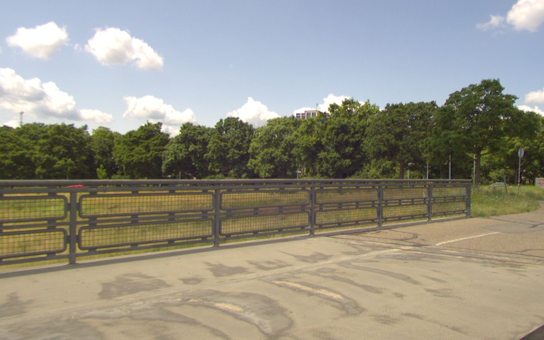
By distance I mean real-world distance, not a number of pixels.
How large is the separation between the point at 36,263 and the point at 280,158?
4118 cm

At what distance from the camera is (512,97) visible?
38.0 m

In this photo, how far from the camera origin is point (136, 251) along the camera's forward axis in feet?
75.8

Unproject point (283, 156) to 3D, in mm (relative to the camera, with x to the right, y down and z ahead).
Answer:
(1764, -2017, 63297)

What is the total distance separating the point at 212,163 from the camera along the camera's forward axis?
7561 centimetres

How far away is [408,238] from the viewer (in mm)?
7865

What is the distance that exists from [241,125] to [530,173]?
54371 mm

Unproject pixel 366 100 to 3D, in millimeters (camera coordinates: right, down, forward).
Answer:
(13394, -9441, 59038)

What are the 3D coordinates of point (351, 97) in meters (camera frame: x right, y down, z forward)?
(11.06, -9.62, 58.13)

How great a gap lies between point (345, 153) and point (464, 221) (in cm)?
4459

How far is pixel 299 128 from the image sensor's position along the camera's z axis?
198ft

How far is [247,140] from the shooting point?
7546 centimetres

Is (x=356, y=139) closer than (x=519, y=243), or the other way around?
(x=519, y=243)

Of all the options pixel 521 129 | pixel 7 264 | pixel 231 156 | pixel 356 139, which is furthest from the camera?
pixel 231 156

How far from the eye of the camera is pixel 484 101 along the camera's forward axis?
136 feet

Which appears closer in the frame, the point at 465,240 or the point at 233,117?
the point at 465,240

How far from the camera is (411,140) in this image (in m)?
45.9

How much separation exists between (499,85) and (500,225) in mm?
32854

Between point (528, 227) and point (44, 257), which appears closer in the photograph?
point (528, 227)

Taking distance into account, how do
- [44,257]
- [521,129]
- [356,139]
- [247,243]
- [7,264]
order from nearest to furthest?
[247,243] → [7,264] → [44,257] → [521,129] → [356,139]

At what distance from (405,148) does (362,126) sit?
29.9 ft

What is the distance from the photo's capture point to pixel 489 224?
32.9 ft

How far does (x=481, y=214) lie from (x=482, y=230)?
3.43 m
